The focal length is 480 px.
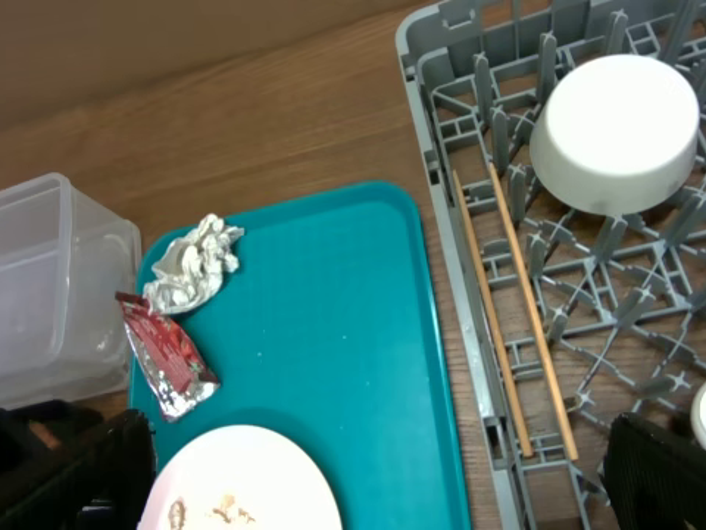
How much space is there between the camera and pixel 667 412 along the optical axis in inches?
12.88

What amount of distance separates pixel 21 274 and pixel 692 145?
0.69m

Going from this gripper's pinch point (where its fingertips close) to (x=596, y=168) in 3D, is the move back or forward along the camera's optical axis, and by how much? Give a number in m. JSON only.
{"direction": "forward", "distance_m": 0.220}

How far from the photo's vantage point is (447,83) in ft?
1.50

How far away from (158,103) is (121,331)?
0.971ft

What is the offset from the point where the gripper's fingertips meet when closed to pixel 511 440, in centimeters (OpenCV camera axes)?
(10.2, 8.4, 22.1)

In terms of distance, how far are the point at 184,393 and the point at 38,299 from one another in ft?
0.84

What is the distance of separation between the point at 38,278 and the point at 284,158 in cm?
32.7

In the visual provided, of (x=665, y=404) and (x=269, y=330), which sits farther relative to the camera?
(x=269, y=330)

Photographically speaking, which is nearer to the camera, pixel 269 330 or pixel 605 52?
pixel 605 52

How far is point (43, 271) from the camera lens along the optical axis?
0.58 m

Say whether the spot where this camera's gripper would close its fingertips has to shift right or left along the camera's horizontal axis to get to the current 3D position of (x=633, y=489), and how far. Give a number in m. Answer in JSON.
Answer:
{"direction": "right", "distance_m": 0.046}

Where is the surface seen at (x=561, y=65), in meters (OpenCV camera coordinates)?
(0.192, -0.184, 0.427)

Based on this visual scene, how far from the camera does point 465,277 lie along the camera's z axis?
0.32 metres

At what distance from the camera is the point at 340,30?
0.56 metres

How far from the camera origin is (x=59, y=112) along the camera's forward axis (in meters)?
0.68

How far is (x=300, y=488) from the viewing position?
387mm

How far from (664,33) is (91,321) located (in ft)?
1.94

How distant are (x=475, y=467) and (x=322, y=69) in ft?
1.44

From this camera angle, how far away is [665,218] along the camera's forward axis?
0.36 metres

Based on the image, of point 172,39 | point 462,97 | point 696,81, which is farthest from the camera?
point 172,39

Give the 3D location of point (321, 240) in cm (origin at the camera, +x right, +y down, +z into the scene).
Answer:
(-3.0, -2.4, 47.2)

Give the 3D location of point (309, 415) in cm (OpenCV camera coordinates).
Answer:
(-3.7, 13.1, 41.7)

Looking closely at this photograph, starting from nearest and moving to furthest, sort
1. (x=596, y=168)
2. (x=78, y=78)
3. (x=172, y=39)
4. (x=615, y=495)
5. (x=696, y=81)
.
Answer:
(x=615, y=495) → (x=596, y=168) → (x=696, y=81) → (x=172, y=39) → (x=78, y=78)

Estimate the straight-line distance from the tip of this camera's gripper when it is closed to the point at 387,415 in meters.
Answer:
0.31

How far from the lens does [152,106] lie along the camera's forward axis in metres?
0.62
